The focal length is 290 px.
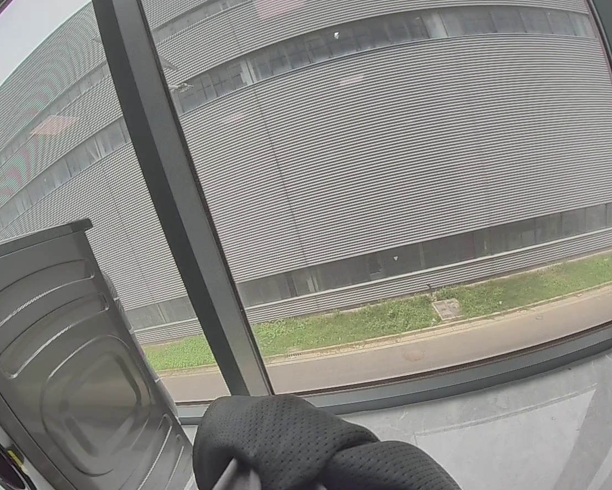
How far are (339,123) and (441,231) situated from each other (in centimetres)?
39.6

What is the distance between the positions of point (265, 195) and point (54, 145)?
0.777 m

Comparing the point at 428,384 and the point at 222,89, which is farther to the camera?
the point at 428,384

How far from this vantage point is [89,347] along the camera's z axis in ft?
1.557

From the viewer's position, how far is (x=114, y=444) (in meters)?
0.431

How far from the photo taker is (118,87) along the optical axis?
1.990 feet

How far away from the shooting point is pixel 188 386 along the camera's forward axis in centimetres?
95.9

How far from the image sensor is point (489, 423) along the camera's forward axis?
0.673 metres

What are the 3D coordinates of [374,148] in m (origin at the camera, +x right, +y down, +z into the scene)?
(0.177, -0.248, 0.735)

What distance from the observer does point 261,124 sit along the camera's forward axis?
72.8 cm

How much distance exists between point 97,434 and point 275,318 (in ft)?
1.959

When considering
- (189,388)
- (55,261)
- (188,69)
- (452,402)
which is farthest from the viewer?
(189,388)

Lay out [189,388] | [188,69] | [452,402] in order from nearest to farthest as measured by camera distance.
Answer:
[188,69] → [452,402] → [189,388]

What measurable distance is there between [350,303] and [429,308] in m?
0.246

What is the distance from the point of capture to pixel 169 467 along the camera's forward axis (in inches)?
21.99

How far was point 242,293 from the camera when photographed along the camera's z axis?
876 mm

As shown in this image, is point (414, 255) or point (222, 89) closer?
point (222, 89)

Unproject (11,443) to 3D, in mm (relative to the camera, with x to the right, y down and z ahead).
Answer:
(-462, 298, 239)

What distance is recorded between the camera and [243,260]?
837mm

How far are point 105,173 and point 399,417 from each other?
3.954ft

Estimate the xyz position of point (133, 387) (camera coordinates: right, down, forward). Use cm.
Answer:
(-41.2, 33.4, 55.9)

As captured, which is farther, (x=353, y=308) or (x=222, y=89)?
(x=353, y=308)

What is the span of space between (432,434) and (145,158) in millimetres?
1084
